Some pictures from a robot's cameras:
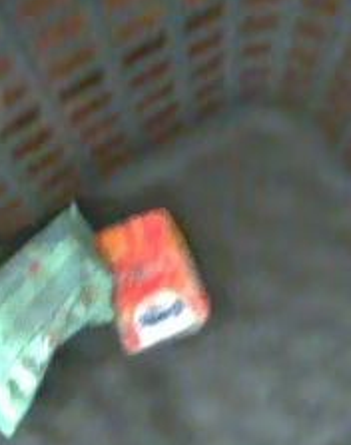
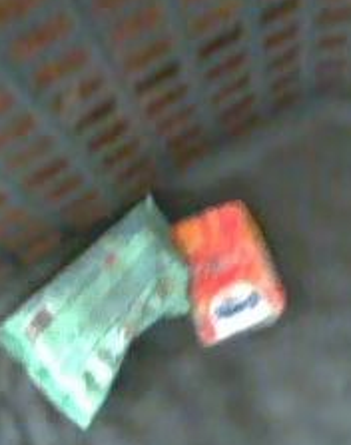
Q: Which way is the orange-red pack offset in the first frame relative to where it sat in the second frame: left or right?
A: left
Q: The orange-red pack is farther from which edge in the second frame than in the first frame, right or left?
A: left
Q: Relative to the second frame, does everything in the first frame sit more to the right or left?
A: left
